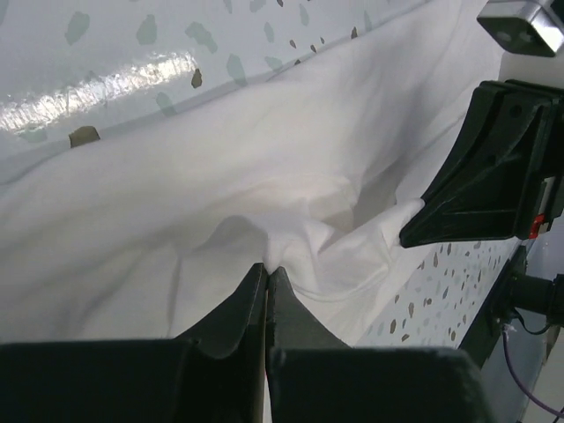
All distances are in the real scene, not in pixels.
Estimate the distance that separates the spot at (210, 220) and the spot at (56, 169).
8.0 cm.
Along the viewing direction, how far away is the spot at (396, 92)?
31.1 cm.
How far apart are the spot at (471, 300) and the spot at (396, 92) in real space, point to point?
38.0 cm.
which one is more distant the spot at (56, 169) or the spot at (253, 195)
The spot at (253, 195).
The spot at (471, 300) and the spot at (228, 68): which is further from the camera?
The spot at (471, 300).
